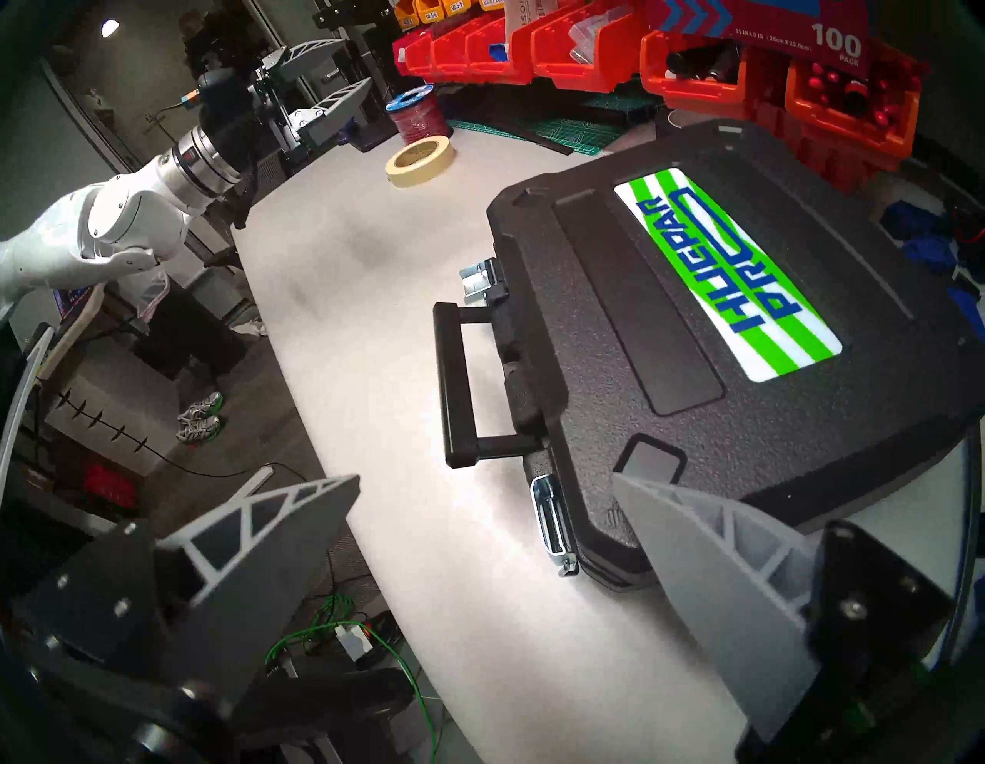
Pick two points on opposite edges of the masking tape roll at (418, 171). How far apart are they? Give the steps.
Actual size ≈ 11.0 cm
Opposite edges: (389, 179), (450, 144)
Size in pixels = √((450 − 389)² + (179 − 144)²) = 70 px
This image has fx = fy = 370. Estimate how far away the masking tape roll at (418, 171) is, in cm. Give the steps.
Distance = focal length × actual size ÷ size in pixels = 370 × 11.0 ÷ 70 = 58.1 cm
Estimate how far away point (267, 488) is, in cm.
153.6
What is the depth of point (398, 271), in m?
0.450
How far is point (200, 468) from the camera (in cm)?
178.0
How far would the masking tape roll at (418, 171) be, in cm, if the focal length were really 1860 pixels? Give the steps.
Distance = focal length × actual size ÷ size in pixels = 1860 × 11.0 ÷ 70 = 292.3 cm
